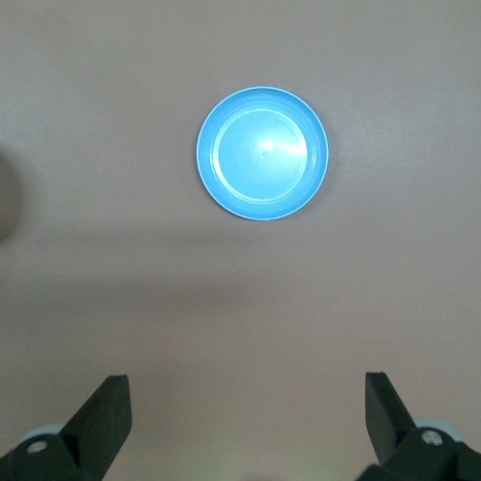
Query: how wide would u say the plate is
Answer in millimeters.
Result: 199
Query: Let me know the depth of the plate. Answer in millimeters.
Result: 618
